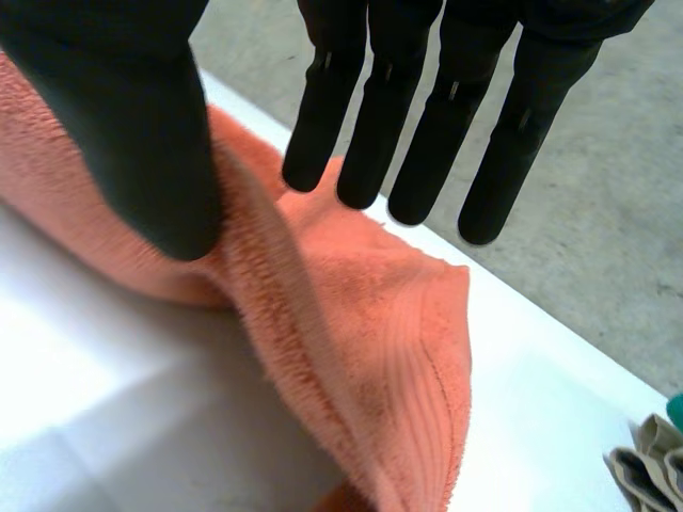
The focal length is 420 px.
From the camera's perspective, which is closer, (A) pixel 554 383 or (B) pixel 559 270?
(A) pixel 554 383

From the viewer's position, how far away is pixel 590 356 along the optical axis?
1.597 ft

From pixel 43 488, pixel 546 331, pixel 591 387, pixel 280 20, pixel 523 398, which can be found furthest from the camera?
pixel 280 20

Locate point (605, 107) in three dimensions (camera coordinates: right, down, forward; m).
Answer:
(0.323, -0.175, 0.501)

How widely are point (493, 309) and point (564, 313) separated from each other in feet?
0.57

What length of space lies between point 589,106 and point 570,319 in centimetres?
27.0

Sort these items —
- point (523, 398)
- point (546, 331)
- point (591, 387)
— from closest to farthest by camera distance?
point (523, 398) < point (591, 387) < point (546, 331)

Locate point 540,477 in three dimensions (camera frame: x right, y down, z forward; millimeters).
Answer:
(115, 127, 235)

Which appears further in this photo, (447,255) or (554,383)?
(447,255)

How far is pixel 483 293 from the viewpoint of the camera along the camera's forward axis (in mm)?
475

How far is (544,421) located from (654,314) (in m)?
0.33

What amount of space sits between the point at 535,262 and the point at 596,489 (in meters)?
0.35

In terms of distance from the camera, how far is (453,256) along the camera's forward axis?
1.827 ft

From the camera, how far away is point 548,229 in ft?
1.80

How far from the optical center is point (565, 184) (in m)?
0.53

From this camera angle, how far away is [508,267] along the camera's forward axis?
22.66 inches

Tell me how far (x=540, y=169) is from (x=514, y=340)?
262 mm

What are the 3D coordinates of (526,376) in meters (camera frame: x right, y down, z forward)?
(0.152, 0.100, 0.338)

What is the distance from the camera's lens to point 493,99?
55.2cm

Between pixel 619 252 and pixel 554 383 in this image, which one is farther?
pixel 619 252

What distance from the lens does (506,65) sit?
0.54m

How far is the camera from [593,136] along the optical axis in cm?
51.1

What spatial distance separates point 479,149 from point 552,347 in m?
0.28
